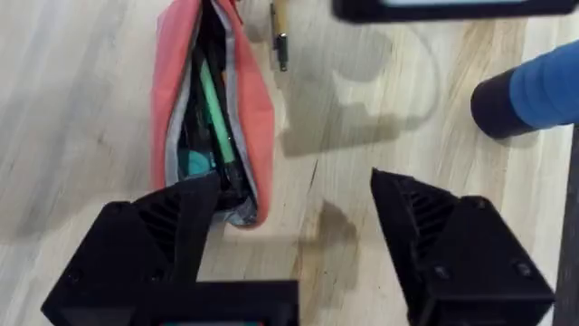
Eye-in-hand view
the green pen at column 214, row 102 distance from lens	11.9 in.
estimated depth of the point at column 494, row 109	14.4 in.
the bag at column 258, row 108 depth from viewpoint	11.1 in.
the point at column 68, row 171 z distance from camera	12.1 in.
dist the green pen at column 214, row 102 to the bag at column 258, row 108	1.9 in.
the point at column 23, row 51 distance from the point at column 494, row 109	19.0 in.
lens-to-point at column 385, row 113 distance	14.7 in.
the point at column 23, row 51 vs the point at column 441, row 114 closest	The point at column 23, row 51.
